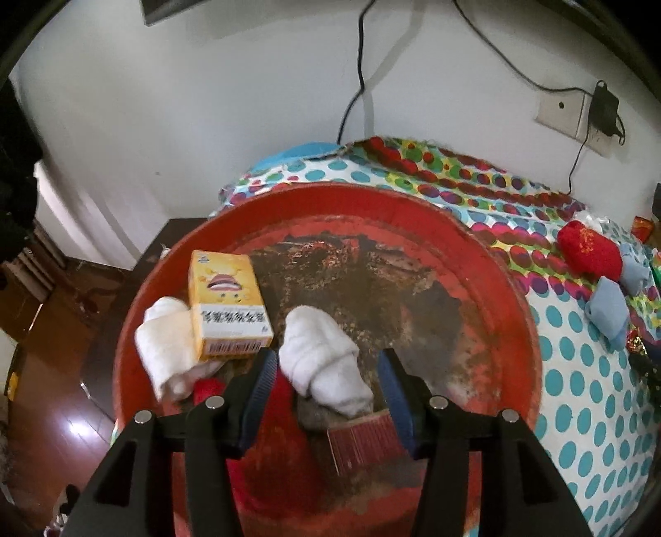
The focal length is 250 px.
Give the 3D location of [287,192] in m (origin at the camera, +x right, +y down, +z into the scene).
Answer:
(-0.040, -0.097, 0.251)

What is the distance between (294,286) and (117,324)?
454mm

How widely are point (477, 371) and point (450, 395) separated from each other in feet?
0.10

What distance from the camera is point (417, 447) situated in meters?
0.06

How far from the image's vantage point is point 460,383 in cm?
15.5

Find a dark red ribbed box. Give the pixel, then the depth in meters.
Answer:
(364, 442), 0.118 meters

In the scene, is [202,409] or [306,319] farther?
[306,319]

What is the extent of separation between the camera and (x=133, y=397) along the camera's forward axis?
0.14 m

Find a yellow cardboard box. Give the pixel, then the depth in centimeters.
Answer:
(225,305), 16.4 centimeters

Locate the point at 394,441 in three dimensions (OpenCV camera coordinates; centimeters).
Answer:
(3.7, 8.6, 11.6)

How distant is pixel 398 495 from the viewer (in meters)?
0.12

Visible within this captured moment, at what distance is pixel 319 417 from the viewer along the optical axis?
15.4 cm

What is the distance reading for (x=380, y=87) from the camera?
0.26 meters

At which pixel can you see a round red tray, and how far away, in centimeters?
[488,264], 17.8 centimeters

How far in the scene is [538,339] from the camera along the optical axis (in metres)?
0.13

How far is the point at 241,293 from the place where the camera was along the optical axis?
0.591ft

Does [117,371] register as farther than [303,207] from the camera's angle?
No

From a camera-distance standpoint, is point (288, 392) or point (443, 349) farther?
point (443, 349)

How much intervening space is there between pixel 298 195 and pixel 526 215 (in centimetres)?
29.9

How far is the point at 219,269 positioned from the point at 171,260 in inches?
2.86
